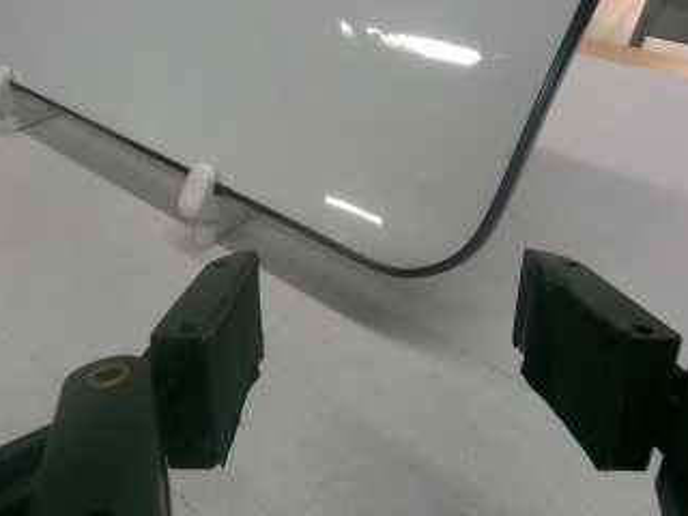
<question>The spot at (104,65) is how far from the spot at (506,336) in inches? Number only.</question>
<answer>8.8</answer>
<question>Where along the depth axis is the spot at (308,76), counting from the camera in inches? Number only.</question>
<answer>6.9</answer>
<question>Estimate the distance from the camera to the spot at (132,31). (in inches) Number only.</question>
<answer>8.6</answer>
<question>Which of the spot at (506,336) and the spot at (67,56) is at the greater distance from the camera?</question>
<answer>spot at (67,56)</answer>
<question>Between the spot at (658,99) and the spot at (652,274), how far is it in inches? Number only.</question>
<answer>6.8</answer>
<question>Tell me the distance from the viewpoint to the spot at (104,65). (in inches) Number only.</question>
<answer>8.9</answer>
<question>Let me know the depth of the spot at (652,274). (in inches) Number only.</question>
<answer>7.7</answer>
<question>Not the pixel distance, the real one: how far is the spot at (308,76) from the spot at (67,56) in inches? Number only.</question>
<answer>5.9</answer>
